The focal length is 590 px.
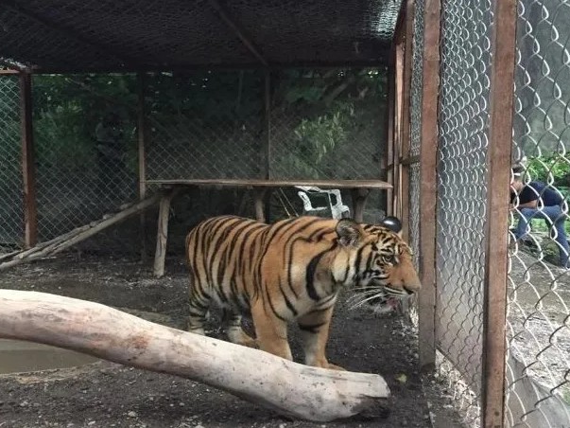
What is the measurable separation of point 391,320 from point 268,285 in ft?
6.24

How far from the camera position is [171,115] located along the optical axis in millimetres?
7388

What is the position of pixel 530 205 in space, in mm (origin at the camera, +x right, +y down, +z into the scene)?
(916, -33, 2210)

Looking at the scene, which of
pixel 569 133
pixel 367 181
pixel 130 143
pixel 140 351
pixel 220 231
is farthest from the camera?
pixel 130 143

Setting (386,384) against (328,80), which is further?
(328,80)

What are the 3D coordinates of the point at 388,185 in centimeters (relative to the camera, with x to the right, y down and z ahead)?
(102, -29, 587)

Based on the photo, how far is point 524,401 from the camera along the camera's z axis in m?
2.39

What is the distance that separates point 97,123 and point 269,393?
225 inches

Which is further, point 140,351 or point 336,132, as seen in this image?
point 336,132

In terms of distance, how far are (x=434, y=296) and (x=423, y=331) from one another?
216mm

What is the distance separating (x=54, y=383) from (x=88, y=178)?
182 inches

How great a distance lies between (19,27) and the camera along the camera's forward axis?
5.61 metres

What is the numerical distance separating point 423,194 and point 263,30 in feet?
9.76

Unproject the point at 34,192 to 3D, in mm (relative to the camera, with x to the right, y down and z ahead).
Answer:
(-3182, -270, 7449)

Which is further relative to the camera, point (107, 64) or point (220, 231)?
point (107, 64)

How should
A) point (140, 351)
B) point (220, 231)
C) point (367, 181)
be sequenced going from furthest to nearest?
point (367, 181) > point (220, 231) > point (140, 351)

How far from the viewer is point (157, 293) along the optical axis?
19.4ft

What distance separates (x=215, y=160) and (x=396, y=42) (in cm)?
283

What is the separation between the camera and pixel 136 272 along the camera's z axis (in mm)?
6844

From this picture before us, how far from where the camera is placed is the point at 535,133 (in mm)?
2077

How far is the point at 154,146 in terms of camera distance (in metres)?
7.45

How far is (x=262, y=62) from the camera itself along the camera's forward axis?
684 centimetres

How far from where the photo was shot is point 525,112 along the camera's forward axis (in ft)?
7.11
